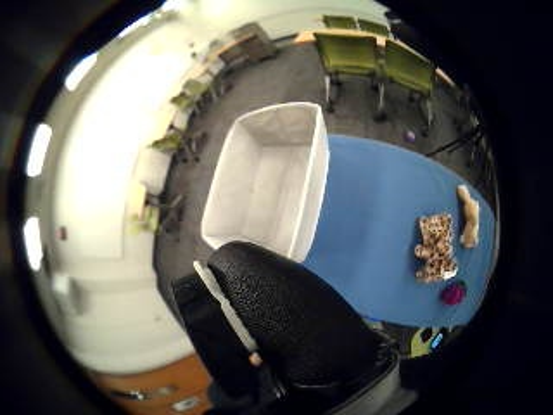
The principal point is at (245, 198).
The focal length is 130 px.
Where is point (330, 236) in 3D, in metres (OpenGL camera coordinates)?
(0.220, -0.097, -0.303)

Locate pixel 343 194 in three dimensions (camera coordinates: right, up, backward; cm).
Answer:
(25.4, 1.1, -30.2)

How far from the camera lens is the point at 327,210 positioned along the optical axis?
0.32 m

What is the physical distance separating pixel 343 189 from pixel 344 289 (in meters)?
0.27

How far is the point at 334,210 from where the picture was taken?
309 millimetres

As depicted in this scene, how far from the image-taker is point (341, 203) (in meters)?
0.30

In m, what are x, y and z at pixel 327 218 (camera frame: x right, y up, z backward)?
(0.214, -0.053, -0.315)

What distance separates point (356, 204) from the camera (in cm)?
27.7

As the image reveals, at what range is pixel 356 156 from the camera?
28.9 centimetres

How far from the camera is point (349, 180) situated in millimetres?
295

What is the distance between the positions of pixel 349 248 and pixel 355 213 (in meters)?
0.09

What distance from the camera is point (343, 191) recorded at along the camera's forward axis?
0.994 feet

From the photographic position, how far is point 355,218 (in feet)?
0.90

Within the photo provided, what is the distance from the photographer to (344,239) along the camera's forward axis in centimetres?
28.2
